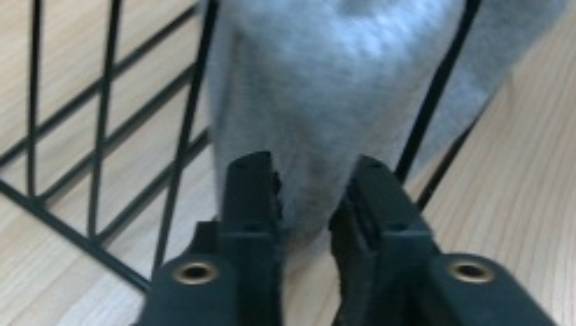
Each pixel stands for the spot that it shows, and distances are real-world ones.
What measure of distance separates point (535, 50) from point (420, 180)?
0.11 m

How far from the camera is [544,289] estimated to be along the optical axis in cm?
18.4

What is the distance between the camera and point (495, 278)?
0.07 meters

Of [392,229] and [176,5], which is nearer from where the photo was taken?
[392,229]

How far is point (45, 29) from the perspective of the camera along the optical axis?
0.27m

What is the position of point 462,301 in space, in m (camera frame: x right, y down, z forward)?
(0.024, 0.019, 0.068)

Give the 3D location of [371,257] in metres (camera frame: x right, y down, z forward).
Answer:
(0.014, 0.016, 0.083)

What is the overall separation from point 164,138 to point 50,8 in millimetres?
123

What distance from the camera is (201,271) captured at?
73mm

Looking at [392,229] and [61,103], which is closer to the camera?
[392,229]

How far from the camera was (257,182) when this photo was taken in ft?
0.31

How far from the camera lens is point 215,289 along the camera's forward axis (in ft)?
0.23

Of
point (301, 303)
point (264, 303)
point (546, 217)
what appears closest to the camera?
point (264, 303)

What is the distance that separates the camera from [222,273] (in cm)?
7.2

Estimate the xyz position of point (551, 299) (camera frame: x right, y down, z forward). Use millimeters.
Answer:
(95, 49, 182)

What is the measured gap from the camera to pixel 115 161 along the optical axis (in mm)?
214

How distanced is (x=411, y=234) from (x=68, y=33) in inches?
9.64

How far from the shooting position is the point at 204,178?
0.21 m

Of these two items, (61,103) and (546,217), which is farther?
(61,103)

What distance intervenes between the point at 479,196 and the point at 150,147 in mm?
140

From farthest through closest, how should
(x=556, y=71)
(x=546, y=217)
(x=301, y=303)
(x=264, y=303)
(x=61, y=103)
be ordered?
(x=556, y=71) → (x=61, y=103) → (x=546, y=217) → (x=301, y=303) → (x=264, y=303)
